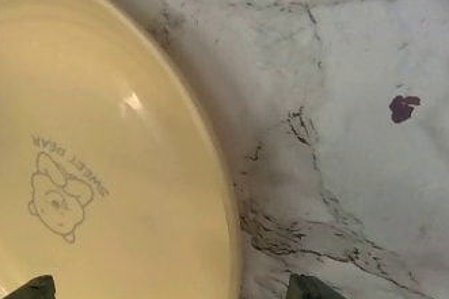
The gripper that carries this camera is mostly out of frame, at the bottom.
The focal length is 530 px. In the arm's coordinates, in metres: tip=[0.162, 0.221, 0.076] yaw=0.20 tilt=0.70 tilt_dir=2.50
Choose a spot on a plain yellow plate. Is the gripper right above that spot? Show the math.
Plain yellow plate: at (75, 168)
Spot straight below the gripper: (264, 216)
Offset right in the image ≈ -0.087 m
Offset up in the image ≈ 0.009 m
Image right, in the arm's axes = (cos(yaw), sin(yaw)) = (cos(0.20), sin(0.20)) = (0.980, 0.199)
Image up, in the arm's axes = (-sin(yaw), cos(yaw)) = (-0.199, 0.980)
Move = offset right × image right + offset up × image up = -0.087 × (0.980, 0.199) + 0.009 × (-0.199, 0.980) = (-0.087, -0.008) m
Target = tip + move = (0.162, 0.221) + (-0.087, -0.008) = (0.075, 0.213) m
Distance to move = √((-0.087)² + (-0.008)²) = 0.087 m
Lined up (within 0.02 m)? 0.087 ≥ 0.02, so no
